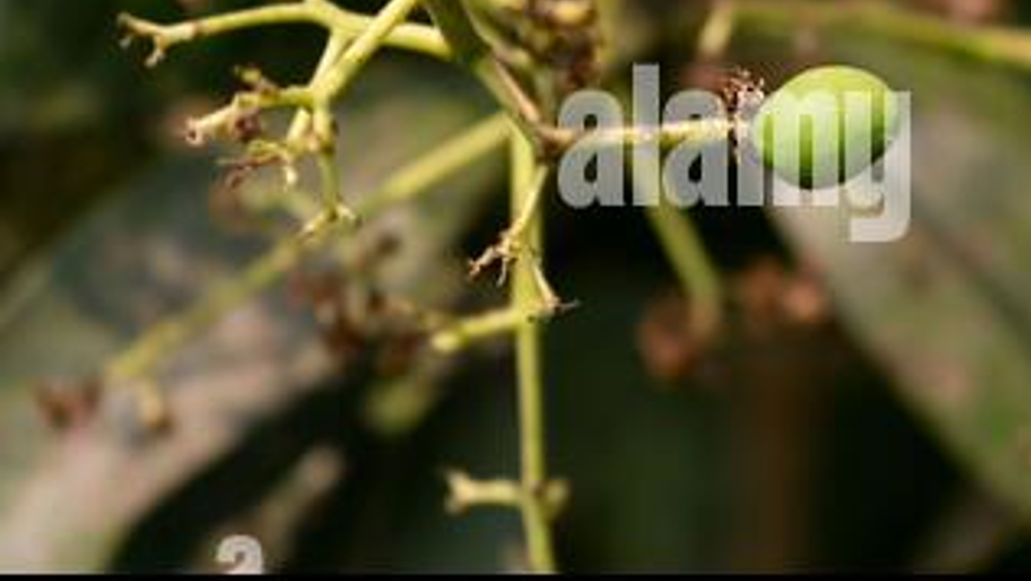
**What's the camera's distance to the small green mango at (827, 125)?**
0.323 meters

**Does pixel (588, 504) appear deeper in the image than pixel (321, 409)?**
yes

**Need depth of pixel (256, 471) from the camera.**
0.441 meters

